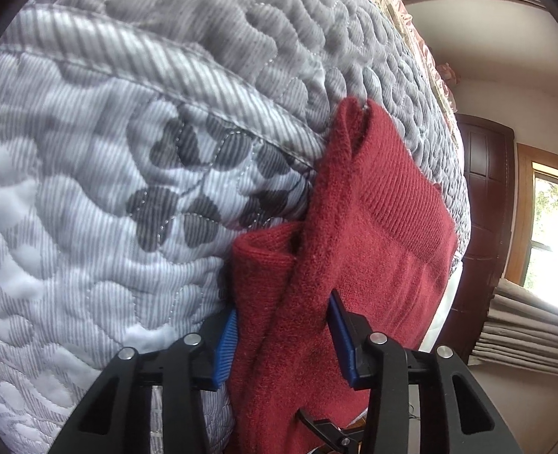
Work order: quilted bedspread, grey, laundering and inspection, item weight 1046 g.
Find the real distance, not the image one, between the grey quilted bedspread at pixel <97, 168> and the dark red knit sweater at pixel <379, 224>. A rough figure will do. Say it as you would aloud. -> One hundred forty-nine millimetres
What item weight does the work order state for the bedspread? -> 1046 g
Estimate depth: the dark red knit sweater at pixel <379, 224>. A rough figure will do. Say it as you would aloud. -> One hundred forty millimetres
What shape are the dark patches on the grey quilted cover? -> Rounded, petal-like shapes
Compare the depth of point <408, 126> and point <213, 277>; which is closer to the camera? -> Point <213, 277>
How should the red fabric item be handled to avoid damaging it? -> It should be gripped gently and not pulled hard, so that the material does not stretch or snag.
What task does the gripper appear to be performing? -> It appears to be handling a piece of red cloth on a bed, possibly to fold or arrange it.
